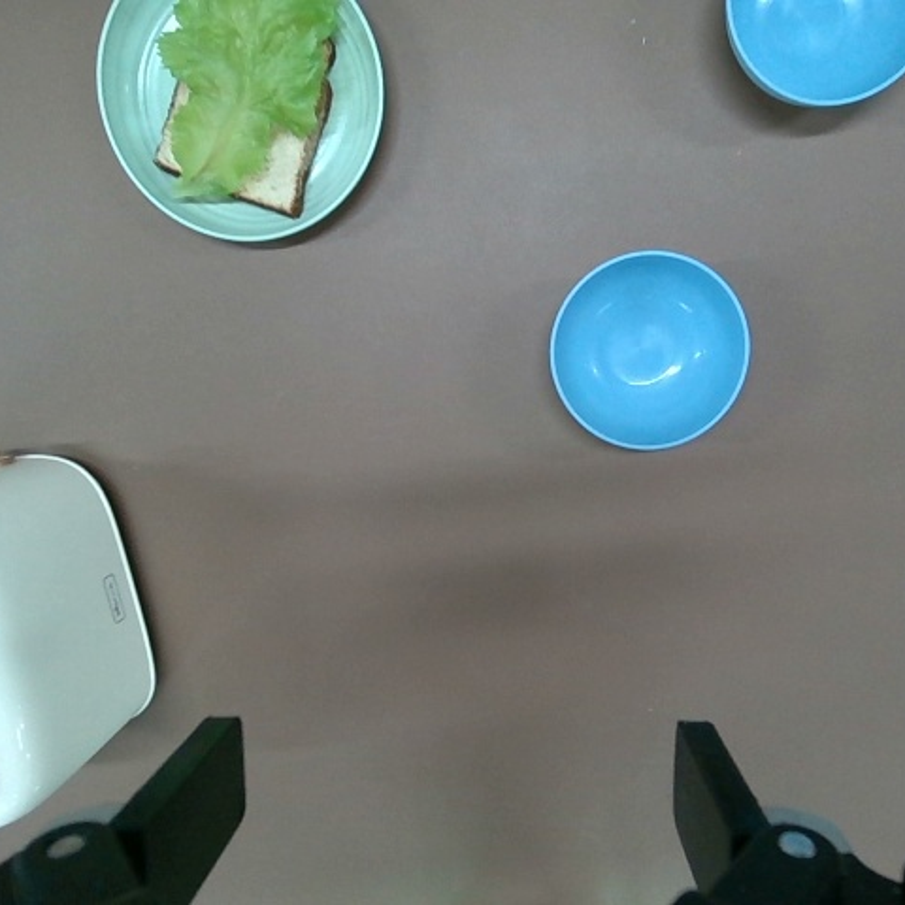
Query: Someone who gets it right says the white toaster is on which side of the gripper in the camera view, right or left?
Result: Left
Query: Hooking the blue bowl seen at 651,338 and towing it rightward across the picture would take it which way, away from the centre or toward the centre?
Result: Away from the centre
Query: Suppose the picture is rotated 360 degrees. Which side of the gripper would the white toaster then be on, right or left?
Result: Left
